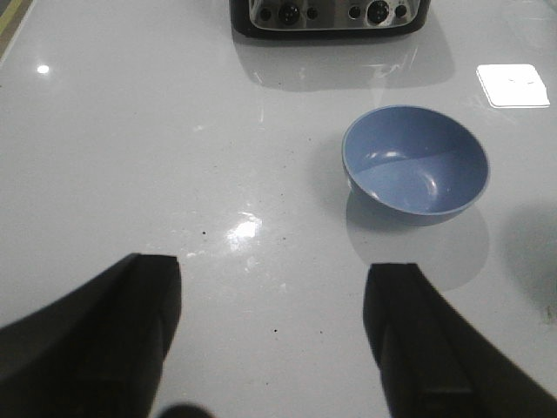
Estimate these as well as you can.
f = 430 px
**Any idea how wide the blue bowl is?**
13.3 centimetres

**From this vantage point, how far off is the blue bowl?**
45.7 centimetres

